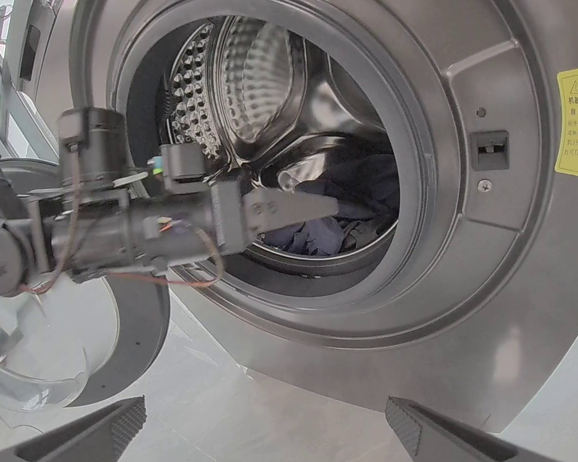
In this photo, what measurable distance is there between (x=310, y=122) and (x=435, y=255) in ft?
1.145

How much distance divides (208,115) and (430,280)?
515 mm

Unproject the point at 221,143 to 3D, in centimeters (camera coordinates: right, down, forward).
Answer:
(-14.9, -20.1, 56.6)

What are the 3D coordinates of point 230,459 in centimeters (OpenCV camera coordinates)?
(-11.3, 47.9, 40.8)

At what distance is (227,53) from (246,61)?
0.041 meters

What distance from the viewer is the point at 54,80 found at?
217 millimetres

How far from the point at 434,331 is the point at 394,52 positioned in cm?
22.5

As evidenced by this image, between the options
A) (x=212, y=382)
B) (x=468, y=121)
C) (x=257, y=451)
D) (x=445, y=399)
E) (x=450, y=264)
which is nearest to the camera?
(x=468, y=121)

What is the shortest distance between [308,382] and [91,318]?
409 mm

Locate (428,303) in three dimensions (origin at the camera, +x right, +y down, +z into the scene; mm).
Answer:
(121, 59, 206)

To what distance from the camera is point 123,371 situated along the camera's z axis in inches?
14.01

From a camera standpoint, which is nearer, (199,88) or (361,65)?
(361,65)

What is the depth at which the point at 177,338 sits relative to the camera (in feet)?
2.672

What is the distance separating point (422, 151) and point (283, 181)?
44.6 cm

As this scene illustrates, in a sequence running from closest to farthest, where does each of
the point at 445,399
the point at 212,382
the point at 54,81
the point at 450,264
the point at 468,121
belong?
the point at 468,121
the point at 450,264
the point at 54,81
the point at 445,399
the point at 212,382

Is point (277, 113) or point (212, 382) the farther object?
point (212, 382)

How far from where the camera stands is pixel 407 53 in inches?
4.56

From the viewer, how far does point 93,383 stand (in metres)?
0.331

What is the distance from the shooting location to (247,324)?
399mm

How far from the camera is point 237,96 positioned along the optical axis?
0.506 m

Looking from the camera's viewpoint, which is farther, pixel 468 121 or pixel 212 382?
pixel 212 382

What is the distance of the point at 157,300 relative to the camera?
0.354 meters

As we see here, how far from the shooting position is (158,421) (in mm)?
533
